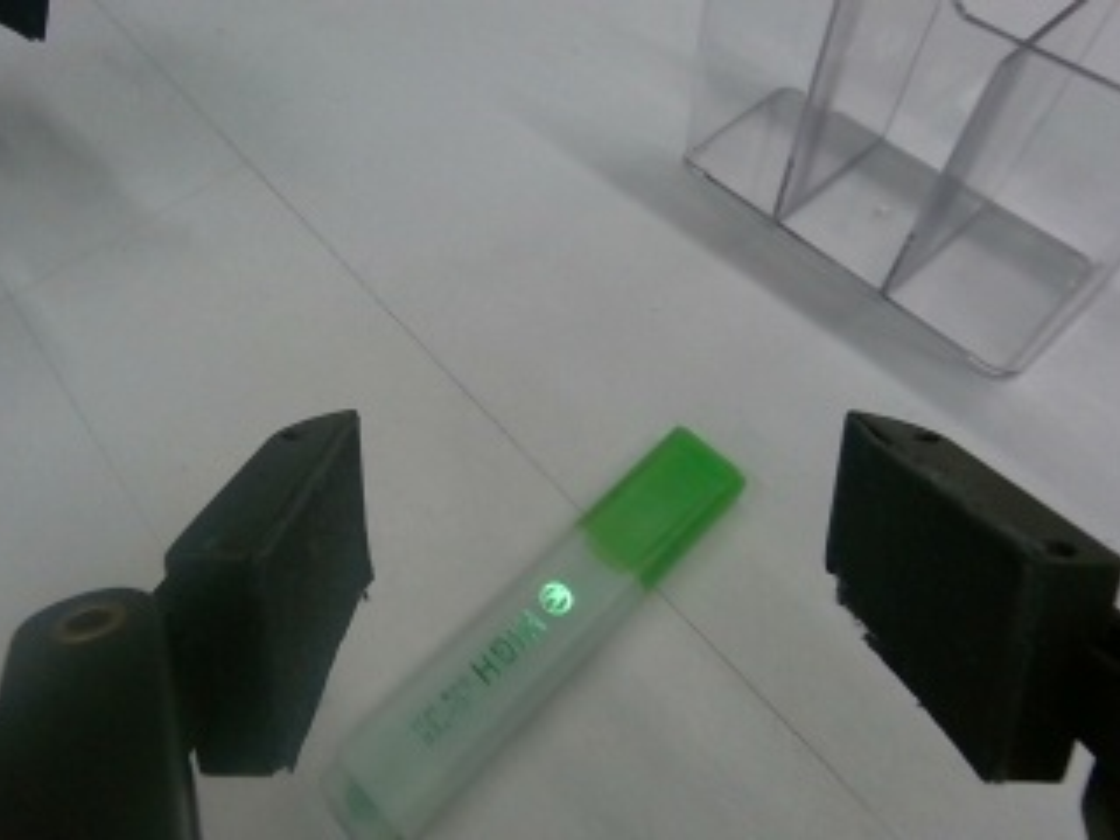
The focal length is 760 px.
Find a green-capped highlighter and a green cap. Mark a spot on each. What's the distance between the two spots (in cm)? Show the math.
Green-capped highlighter: pixel (421, 743), depth: about 16.1 cm
Green cap: pixel (670, 498), depth: about 18.7 cm
Gap in the image plane: about 7.6 cm
Depth gap = 18.7 - 16.1 = 2.6 cm
Straight-line distance = sqrt(gap in the image plane^2 + depth gap^2) = sqrt(7.6^2 + 2.6^2) = 8.0 cm
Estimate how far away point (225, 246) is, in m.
0.258
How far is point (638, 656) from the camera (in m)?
0.182
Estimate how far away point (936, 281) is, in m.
0.231
